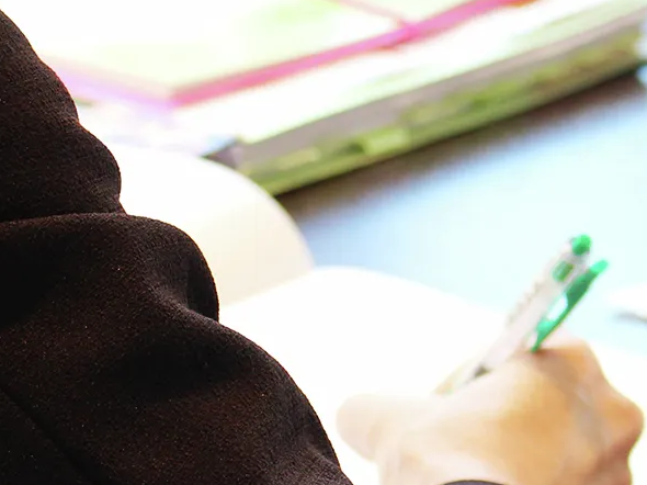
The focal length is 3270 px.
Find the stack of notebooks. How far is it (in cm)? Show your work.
Location: (309, 20)
Edges: (1, 2), (640, 32)
Size in the image = √((640 - 1)² + (32 - 2)²) = 640 px
Real size ≈ 28.0 cm
Depth = focal length × real size / size in the image = 3270 × 28.0 / 640 = 143.1 cm
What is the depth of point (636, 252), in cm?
122.5
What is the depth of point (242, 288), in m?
1.19
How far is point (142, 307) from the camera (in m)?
0.78
